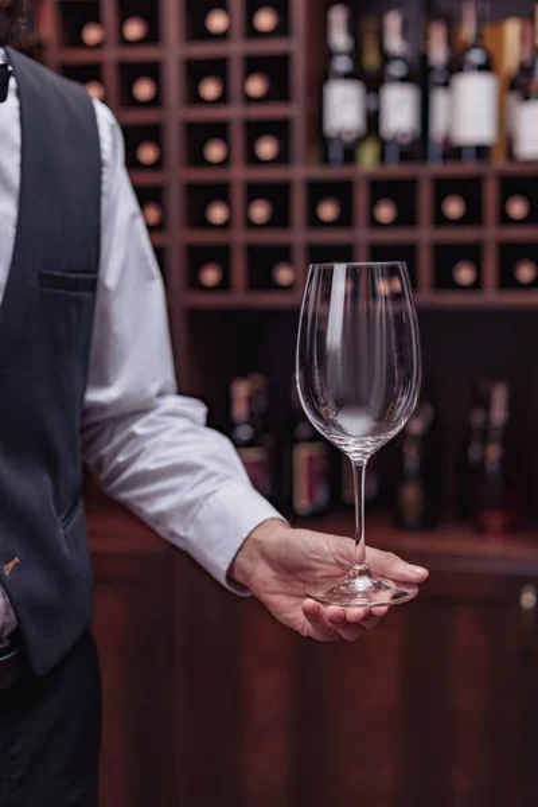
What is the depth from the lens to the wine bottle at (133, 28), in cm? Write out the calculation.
Edge pixels: (135, 16), (135, 43)
Real size parallel to the image plane ≈ 5.3 cm
Size in pixels = 43 - 16 = 27 px
Focal length ≈ 1090 px
Depth = focal length × real size / size in pixels = 1090 × 5.3 / 27 = 214.0 cm
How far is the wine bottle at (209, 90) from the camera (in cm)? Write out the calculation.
Edge pixels: (210, 75), (210, 102)
Real size parallel to the image plane ≈ 5.4 cm
Size in pixels = 102 - 75 = 27 px
Depth = focal length × real size / size in pixels = 1090 × 5.4 / 27 = 218.0 cm
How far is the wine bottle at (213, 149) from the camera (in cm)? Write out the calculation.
Edge pixels: (215, 137), (215, 165)
Real size parallel to the image plane ≈ 5.6 cm
Size in pixels = 165 - 137 = 28 px
Depth = focal length × real size / size in pixels = 1090 × 5.6 / 28 = 218.0 cm
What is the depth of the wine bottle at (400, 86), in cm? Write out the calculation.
Edge pixels: (398, 9), (397, 163)
Real size parallel to the image plane ≈ 29.8 cm
Size in pixels = √((398 - 397)² + (163 - 9)²) = 154 px
Depth = focal length × real size / size in pixels = 1090 × 29.8 / 154 = 210.9 cm
